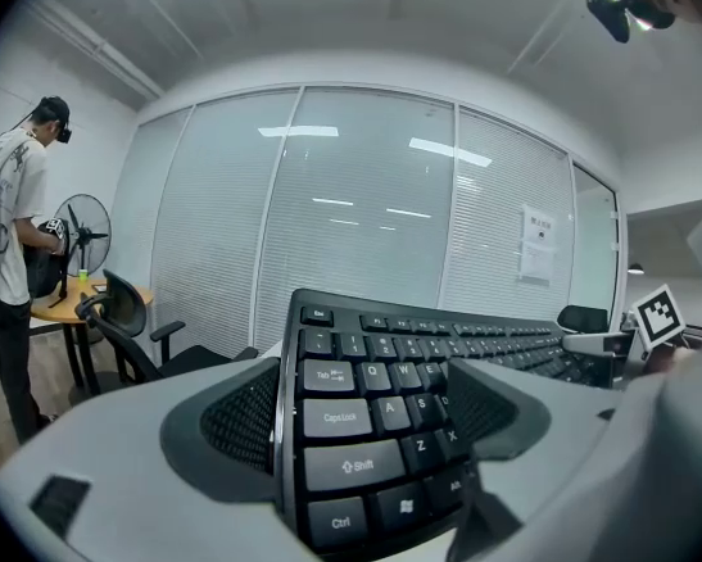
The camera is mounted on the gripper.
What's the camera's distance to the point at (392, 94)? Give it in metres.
0.940 metres.
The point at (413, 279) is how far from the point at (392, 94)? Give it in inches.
48.5 inches.
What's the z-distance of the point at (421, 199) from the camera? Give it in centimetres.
98.9 centimetres.
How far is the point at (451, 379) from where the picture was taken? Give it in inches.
3.1 inches.
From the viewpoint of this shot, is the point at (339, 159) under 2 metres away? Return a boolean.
True
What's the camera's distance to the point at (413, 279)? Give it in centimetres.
102.7 centimetres.
